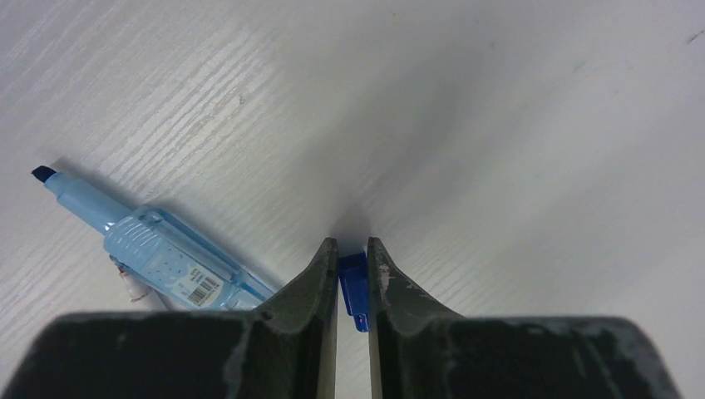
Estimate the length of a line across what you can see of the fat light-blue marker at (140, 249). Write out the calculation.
Real span ≈ 2.5 cm
Endpoints: (126, 270), (166, 212)
Span in pixels = √((166 − 126)² + (270 − 212)²) = 70 px
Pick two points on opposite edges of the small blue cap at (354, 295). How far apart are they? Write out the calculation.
Real span ≈ 3.3 cm
Endpoints: (352, 255), (357, 328)
Span in pixels = √((357 − 352)² + (328 − 255)²) = 73 px
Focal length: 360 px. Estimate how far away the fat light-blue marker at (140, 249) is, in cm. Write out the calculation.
Depth = focal length × real span ÷ span in pixels = 360 × 2.5 ÷ 70 = 12.9 cm
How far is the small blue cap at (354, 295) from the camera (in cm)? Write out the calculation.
Depth = focal length × real span ÷ span in pixels = 360 × 3.3 ÷ 73 = 16.3 cm
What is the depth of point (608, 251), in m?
0.170
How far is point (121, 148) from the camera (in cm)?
12.7
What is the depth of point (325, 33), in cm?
12.5
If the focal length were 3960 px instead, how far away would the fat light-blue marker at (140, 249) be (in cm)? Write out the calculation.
Depth = focal length × real span ÷ span in pixels = 3960 × 2.5 ÷ 70 = 141.4 cm
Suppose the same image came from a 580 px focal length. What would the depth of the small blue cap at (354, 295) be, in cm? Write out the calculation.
Depth = focal length × real span ÷ span in pixels = 580 × 3.3 ÷ 73 = 26.2 cm
